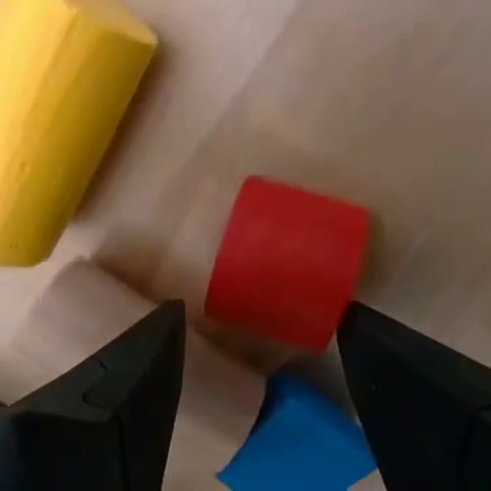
| sideways and up-down TCP shift to the red cylinder at (287, 262) (inches) | 0.2 to the right, then 0.9 up |
